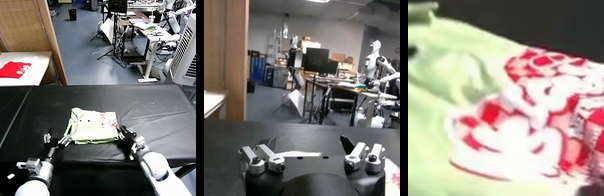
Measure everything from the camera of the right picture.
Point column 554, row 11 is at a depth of 50 centimeters.
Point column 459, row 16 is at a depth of 48 centimeters.
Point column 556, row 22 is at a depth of 47 centimeters.
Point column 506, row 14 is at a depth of 49 centimeters.
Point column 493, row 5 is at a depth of 52 centimeters.
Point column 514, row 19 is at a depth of 48 centimeters.
